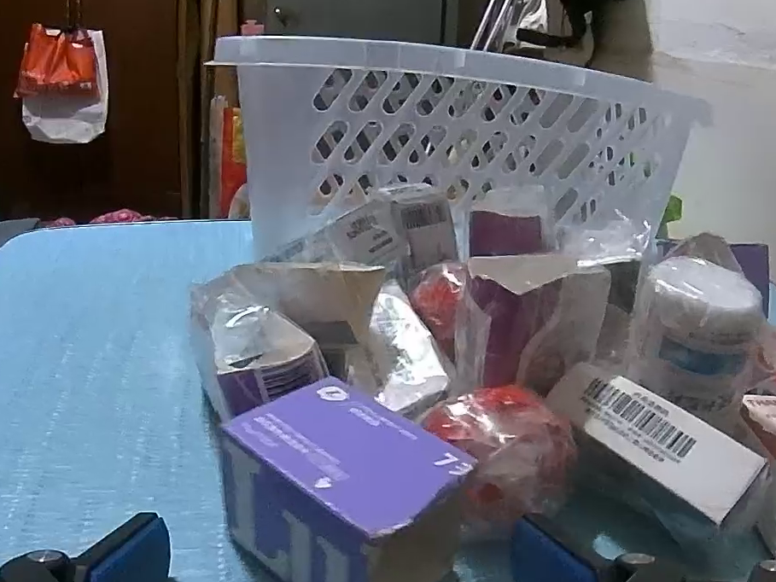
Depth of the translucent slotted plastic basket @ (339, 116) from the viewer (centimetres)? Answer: Approx. 28.6 cm
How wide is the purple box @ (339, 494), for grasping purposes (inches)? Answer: Approx. 2.5 in
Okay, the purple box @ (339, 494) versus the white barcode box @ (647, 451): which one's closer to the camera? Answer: The purple box
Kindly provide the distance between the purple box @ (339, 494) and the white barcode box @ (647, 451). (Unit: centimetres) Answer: Approx. 9.7 cm
